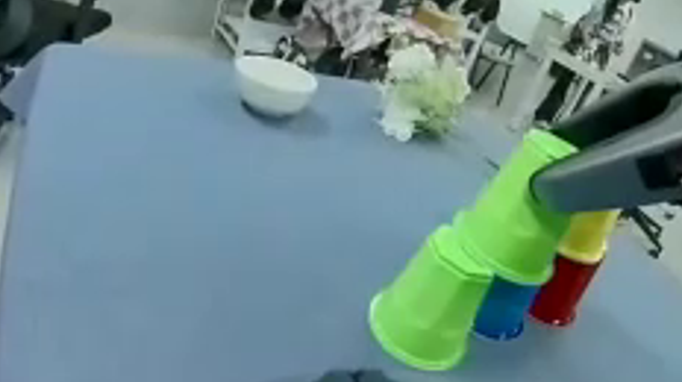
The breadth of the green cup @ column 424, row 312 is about 59 mm.
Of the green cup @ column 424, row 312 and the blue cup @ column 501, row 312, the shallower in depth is the green cup.
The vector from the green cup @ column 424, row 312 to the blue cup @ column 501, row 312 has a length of 81 mm.
